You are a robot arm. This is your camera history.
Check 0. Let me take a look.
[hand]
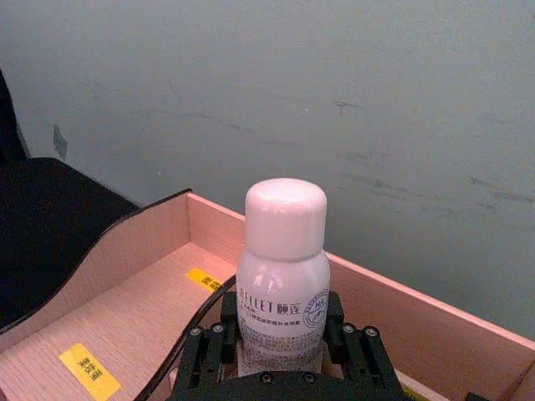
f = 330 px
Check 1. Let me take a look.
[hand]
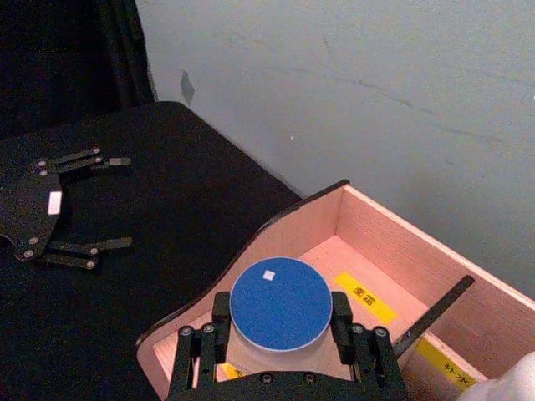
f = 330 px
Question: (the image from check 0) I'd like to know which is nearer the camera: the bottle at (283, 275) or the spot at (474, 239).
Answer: bottle at (283, 275)

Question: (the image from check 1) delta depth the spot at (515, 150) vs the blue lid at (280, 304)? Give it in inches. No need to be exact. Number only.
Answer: 3

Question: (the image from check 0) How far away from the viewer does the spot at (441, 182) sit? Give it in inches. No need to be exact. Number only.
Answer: 10

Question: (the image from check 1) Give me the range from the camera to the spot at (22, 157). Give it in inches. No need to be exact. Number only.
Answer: 22

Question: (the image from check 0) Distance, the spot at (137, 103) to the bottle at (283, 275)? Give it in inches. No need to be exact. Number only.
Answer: 16

